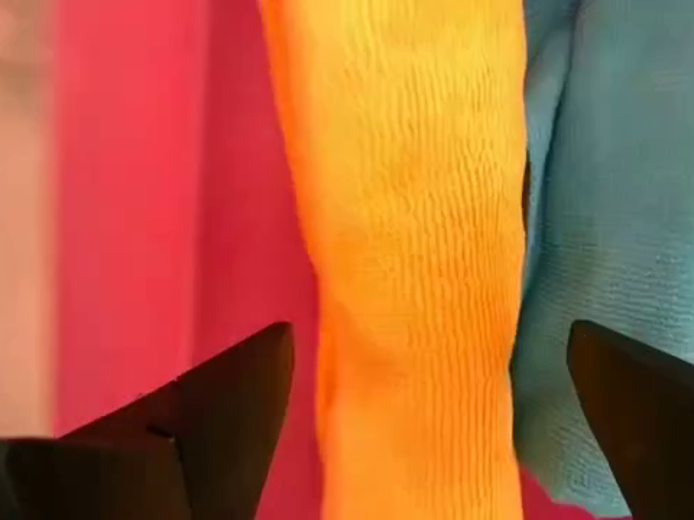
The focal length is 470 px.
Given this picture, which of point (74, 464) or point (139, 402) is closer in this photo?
point (74, 464)

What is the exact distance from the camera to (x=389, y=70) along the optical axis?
0.09 meters

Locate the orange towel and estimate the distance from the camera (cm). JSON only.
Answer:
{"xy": [412, 260], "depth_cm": 9.5}

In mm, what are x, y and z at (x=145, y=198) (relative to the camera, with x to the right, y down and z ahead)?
(-58, -18, 140)

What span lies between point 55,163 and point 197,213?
0.04 meters

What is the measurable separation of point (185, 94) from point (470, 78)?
8.5 cm

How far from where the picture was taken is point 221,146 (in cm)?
13.7

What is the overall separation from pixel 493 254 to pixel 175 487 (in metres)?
0.07

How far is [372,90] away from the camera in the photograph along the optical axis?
3.52 inches

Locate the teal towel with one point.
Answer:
[652, 217]

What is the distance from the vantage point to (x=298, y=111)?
95 mm

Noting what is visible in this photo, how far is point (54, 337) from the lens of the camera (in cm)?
14.5

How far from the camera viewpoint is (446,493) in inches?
3.99

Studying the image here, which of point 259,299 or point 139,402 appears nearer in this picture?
point 139,402

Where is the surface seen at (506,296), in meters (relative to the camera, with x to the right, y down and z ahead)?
(0.034, 0.008, 0.097)

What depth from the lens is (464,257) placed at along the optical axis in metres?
0.09

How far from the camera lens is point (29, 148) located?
0.14 m

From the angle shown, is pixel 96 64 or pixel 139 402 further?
pixel 96 64

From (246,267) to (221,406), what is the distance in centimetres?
7.3
